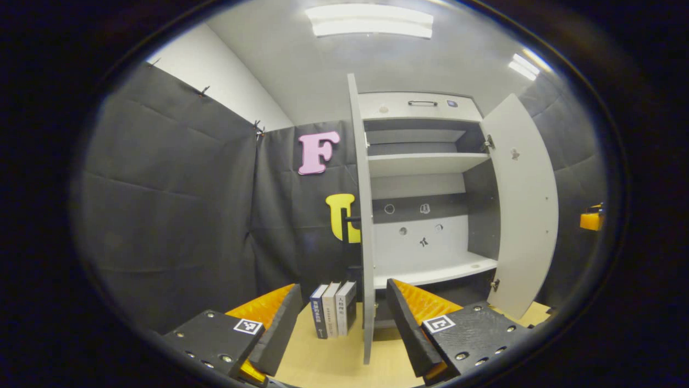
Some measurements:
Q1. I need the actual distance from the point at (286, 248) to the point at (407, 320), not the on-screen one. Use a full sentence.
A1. A straight line from the point at (286, 248) to the point at (407, 320) would be 85 centimetres long.

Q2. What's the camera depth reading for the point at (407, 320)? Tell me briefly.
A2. The point at (407, 320) is at a depth of 7 centimetres.

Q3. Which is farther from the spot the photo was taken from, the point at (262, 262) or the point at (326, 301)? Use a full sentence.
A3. Of the two, the point at (262, 262) and the point at (326, 301), the farther is the point at (262, 262).

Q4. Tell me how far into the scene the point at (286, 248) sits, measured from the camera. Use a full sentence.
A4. The range from the camera to the point at (286, 248) is 82 centimetres.

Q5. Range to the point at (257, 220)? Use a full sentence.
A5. The distance from the camera to the point at (257, 220) is 84 centimetres.

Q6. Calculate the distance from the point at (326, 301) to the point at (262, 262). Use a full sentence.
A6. A string stretched from the point at (326, 301) to the point at (262, 262) would measure 66 centimetres.

